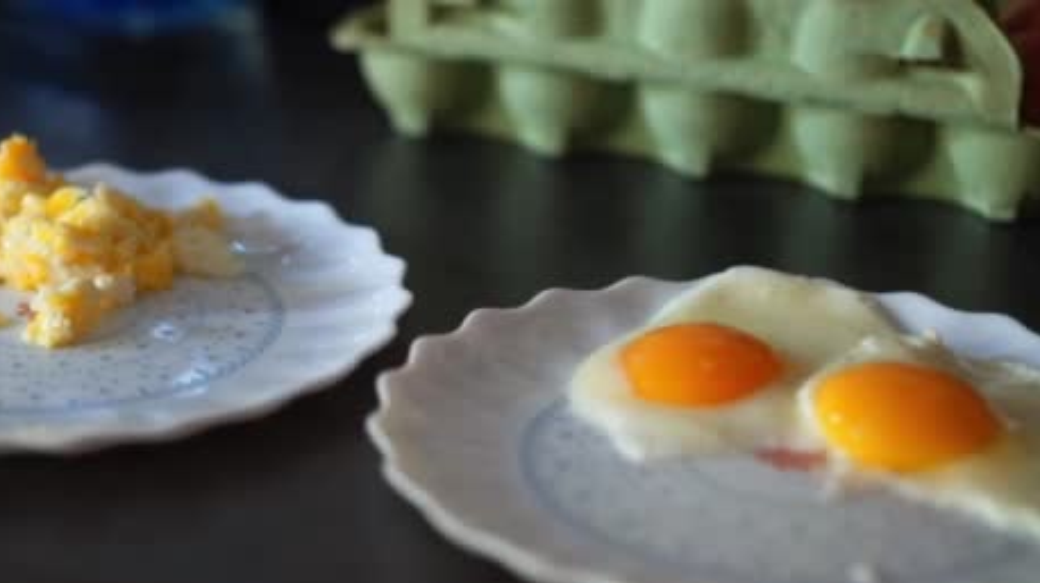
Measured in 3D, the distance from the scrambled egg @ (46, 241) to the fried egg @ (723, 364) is 7 in.
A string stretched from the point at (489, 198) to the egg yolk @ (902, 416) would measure 9 in.
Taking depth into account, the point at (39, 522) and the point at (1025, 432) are 9 in apart.
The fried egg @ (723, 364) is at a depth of 24 in.
